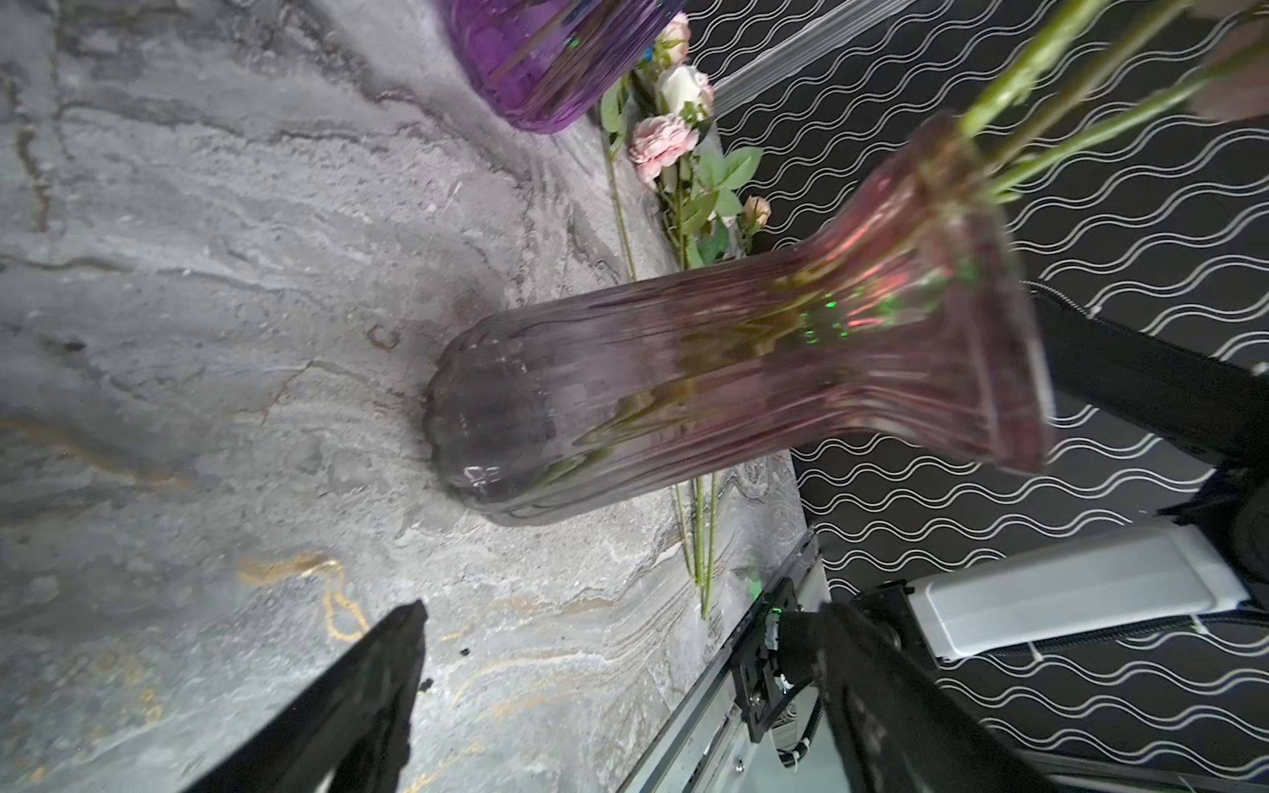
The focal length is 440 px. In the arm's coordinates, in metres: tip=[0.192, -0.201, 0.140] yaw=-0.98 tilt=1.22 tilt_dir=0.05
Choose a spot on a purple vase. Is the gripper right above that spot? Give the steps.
Purple vase: pixel (615, 392)
Going straight down, the gripper lands at: (340, 619)
Error right in the image: about 0.028 m
Error up in the image: about 0.068 m
Image right, in the arm's axes = (cos(yaw), sin(yaw)) = (cos(-0.98), sin(-0.98)) = (0.557, -0.830)
Image up, in the arm's axes = (-sin(yaw), cos(yaw)) = (0.830, 0.557)
Move = error right * image right + error up * image up = 0.028 * (0.557, -0.830) + 0.068 * (0.830, 0.557) = (0.072, 0.015) m
Target = tip + move = (0.192, -0.201) + (0.072, 0.015) = (0.264, -0.186) m
Distance to move = sqrt(0.072^2 + 0.015^2) = 0.074 m
Lined up (within 0.02 m)? 0.074 >= 0.02, so no
